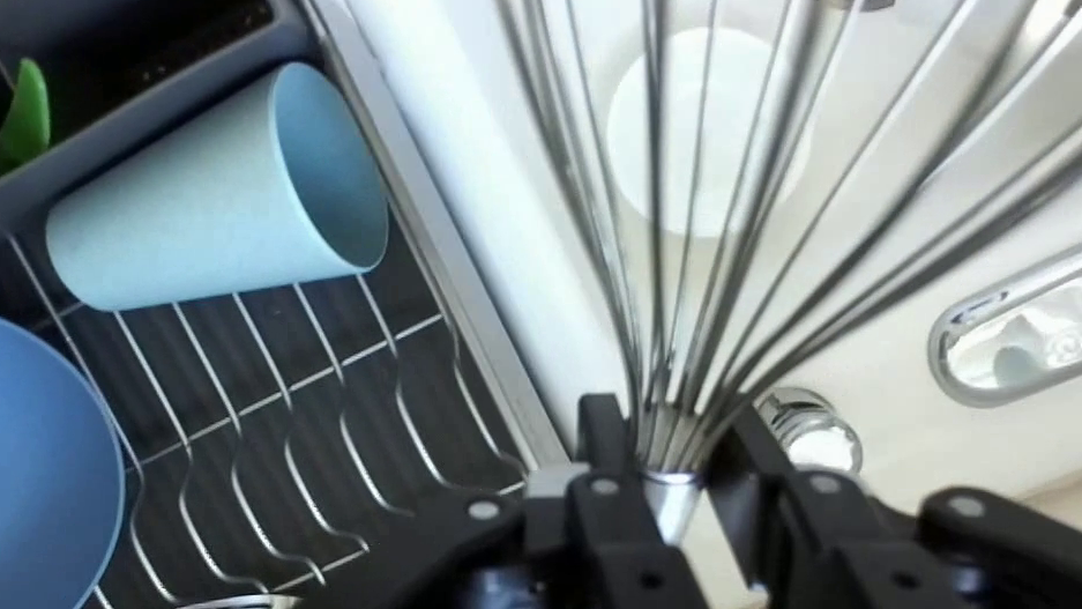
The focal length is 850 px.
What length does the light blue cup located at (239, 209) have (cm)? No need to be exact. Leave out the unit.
14
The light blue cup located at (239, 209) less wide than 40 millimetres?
no
